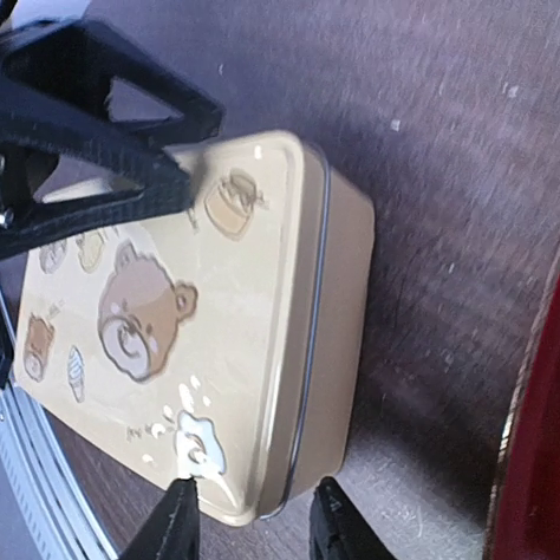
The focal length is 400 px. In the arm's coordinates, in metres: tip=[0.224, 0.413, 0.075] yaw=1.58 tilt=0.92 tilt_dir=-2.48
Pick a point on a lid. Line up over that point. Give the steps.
Lid: at (158, 343)
Going straight down, the gripper lands at: (275, 487)
Gap right in the image ≈ -0.042 m
Gap up in the image ≈ 0.043 m
Image right, in the arm's axes = (cos(yaw), sin(yaw)) = (cos(1.58), sin(1.58)) = (-0.009, 1.000)
Image up, in the arm's axes = (-sin(yaw), cos(yaw)) = (-1.000, -0.009)
Move = gap right × image right + gap up × image up = -0.042 × (-0.009, 1.000) + 0.043 × (-1.000, -0.009) = (-0.043, -0.042) m
Target = tip + move = (0.224, 0.413) + (-0.043, -0.042) = (0.181, 0.371) m
Length of the move = √((-0.043)² + (-0.042)²) = 0.060 m
Lined up to begin with (within 0.02 m)? 0.060 ≥ 0.02, so no
